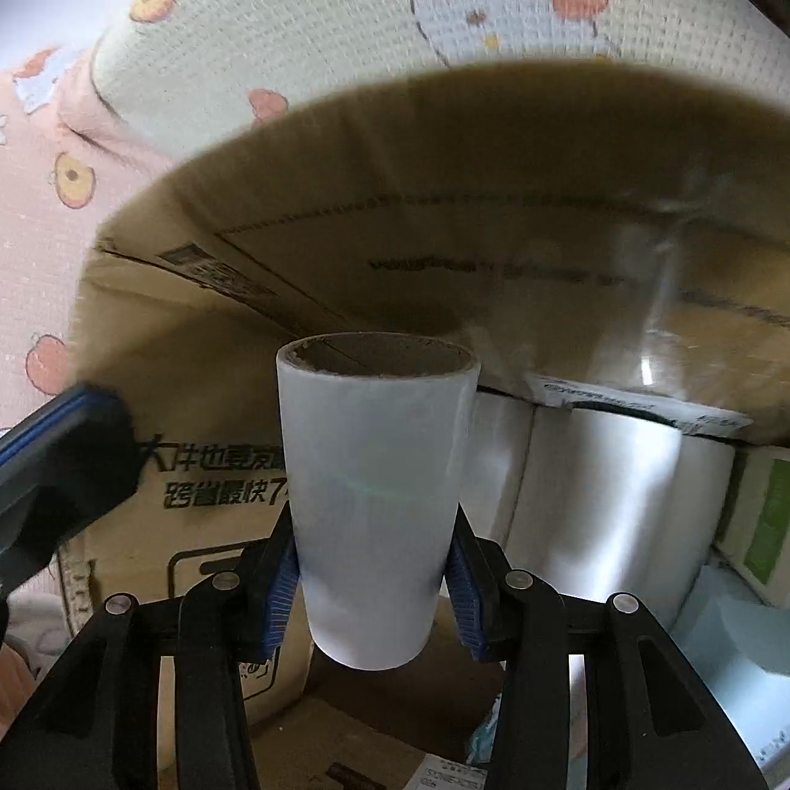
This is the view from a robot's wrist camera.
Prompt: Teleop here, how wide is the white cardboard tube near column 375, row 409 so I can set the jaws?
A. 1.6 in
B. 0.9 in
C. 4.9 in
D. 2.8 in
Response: A

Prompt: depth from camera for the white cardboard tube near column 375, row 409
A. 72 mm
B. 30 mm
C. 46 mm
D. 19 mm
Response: A

